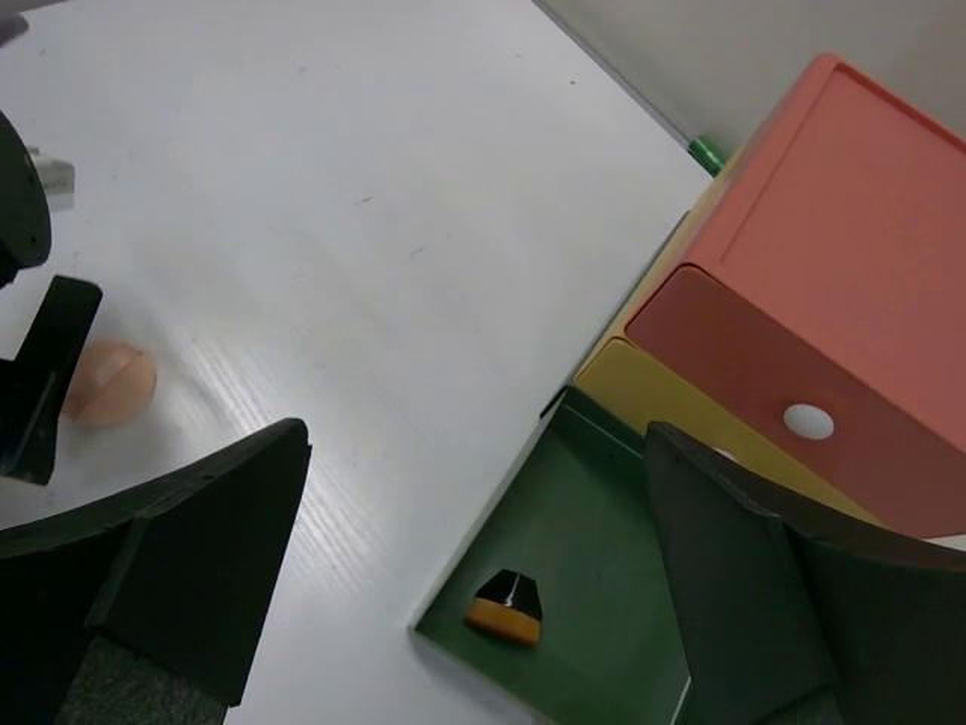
1. If I push the puff from its right side, will it move away from the centre or toward the centre of the photo?
away from the centre
2. To move the white knob away from the middle of the image, do I slide it left or right?
right
3. Would a rightward swipe starting at the white knob, as seen by the camera, head toward the puff?
no
